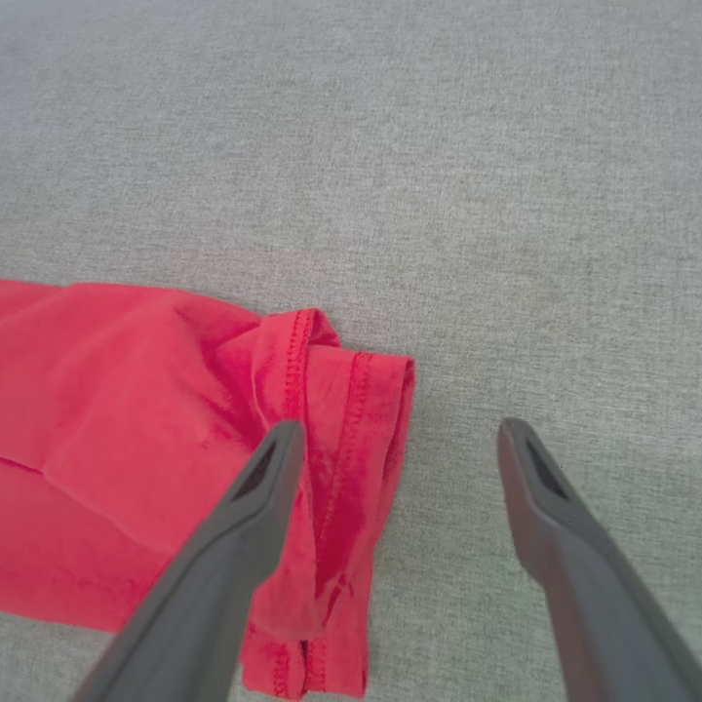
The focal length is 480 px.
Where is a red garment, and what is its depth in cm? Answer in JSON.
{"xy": [49, 415], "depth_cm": 17.5}
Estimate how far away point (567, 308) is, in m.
0.18
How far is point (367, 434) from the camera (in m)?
0.15
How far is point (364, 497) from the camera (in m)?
0.15
